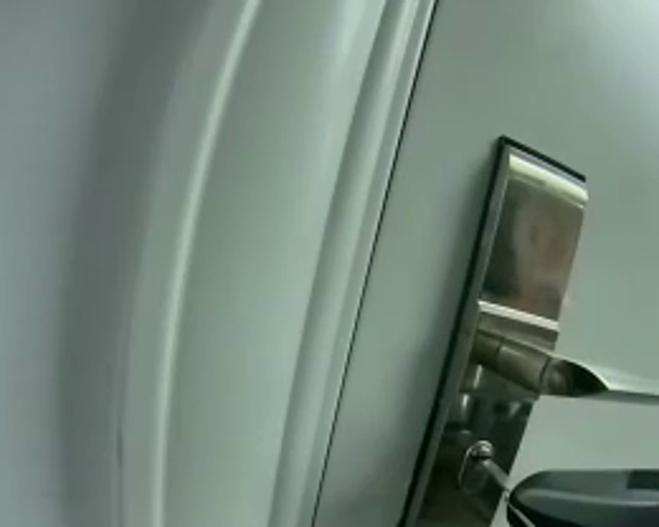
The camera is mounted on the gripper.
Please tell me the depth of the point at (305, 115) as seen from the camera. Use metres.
0.186 m

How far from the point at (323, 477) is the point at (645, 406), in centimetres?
27.6 cm

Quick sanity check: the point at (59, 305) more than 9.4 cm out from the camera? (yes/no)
Yes

